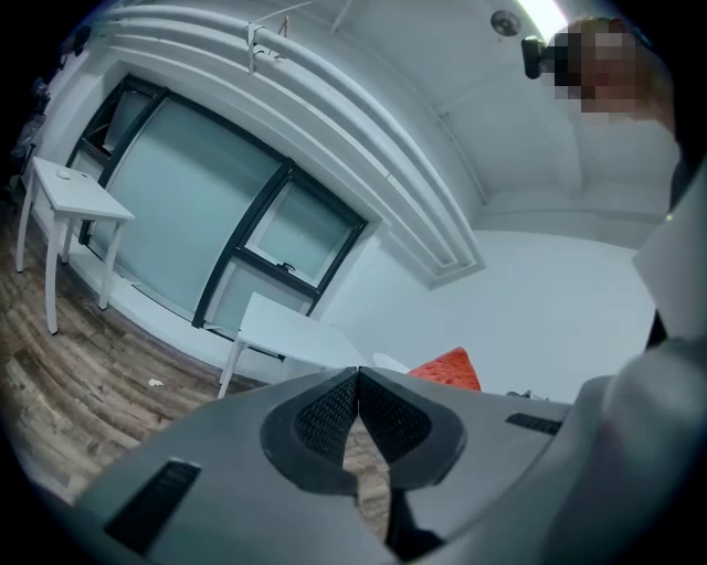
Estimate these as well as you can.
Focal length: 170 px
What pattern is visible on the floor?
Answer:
Wood-grain planks
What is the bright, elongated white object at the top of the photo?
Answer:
A ceiling light
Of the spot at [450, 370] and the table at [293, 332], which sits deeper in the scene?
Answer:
table
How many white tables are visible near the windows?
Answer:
Two
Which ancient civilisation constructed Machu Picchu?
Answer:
The Inca
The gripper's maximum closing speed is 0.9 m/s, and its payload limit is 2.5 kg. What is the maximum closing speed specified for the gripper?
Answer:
0.9 m/s
